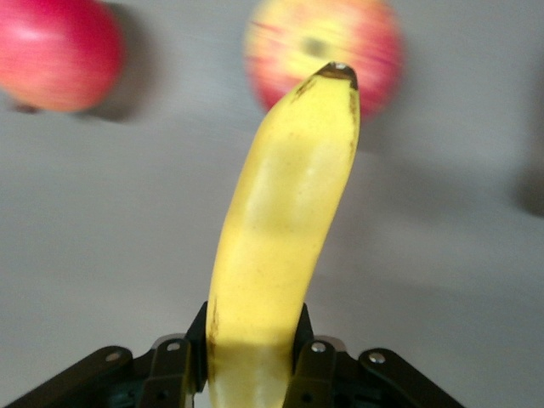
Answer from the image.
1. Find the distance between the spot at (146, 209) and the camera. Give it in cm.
25.1 centimeters
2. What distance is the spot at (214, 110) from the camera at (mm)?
223 millimeters
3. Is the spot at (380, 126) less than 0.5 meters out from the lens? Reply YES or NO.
YES
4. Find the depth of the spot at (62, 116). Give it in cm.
25.3 centimeters
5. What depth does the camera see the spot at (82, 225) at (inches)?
10.6 inches
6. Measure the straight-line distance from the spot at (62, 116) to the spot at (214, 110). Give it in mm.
127 millimeters
